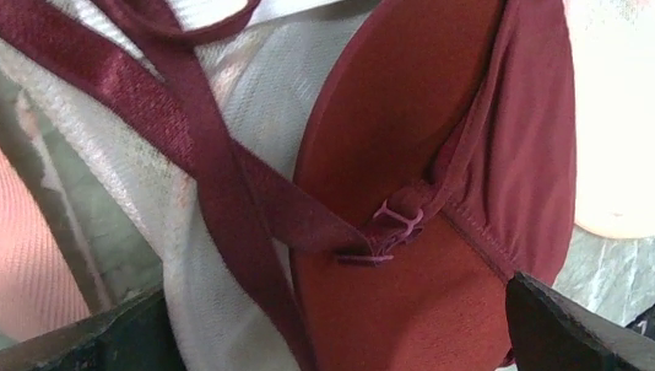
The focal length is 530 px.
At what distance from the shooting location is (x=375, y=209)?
142mm

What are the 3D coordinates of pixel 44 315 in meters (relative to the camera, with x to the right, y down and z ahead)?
(-0.070, 0.032, 0.136)

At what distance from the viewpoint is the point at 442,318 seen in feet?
0.503

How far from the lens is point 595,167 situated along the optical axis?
22.2 centimetres

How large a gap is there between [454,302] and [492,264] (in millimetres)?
20

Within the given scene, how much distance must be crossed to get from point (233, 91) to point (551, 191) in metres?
0.118

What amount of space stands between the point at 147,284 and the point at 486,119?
0.106 m

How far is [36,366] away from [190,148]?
49mm

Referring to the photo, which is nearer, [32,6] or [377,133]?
[32,6]

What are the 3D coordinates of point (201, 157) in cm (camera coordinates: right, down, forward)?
(-2.6, -0.6, 11.3)

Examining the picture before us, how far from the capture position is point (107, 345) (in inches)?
3.77

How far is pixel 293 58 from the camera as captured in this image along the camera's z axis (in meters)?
0.125

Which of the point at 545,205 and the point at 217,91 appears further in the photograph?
the point at 545,205

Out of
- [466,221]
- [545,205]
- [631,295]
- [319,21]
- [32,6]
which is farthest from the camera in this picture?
[631,295]

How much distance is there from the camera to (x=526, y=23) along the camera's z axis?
154 mm

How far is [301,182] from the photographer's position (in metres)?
0.126

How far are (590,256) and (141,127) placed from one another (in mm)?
226

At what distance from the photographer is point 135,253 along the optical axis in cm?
14.5

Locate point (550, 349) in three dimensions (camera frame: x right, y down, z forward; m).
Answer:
(0.047, 0.034, 0.106)

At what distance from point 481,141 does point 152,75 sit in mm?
92

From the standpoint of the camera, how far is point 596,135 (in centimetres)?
21.5

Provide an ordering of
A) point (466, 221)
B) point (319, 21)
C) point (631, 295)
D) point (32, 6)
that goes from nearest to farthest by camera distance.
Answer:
point (32, 6), point (319, 21), point (466, 221), point (631, 295)

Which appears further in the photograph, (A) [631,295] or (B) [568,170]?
(A) [631,295]
